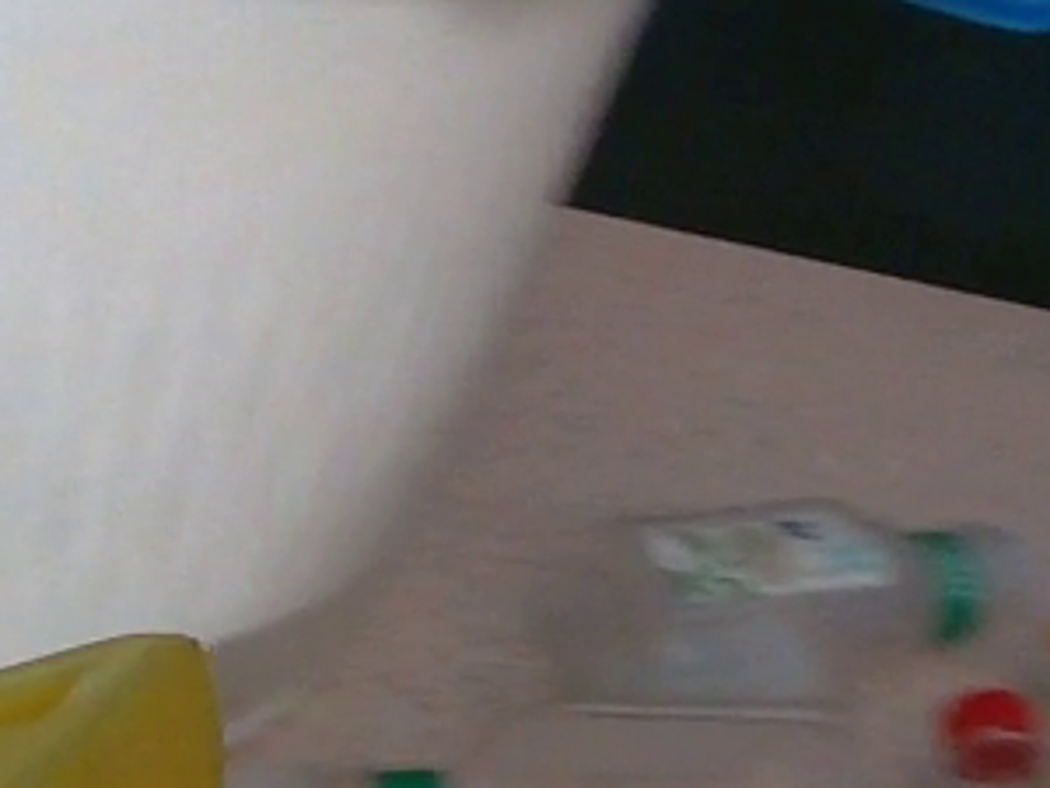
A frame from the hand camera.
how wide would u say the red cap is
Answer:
2.8 cm
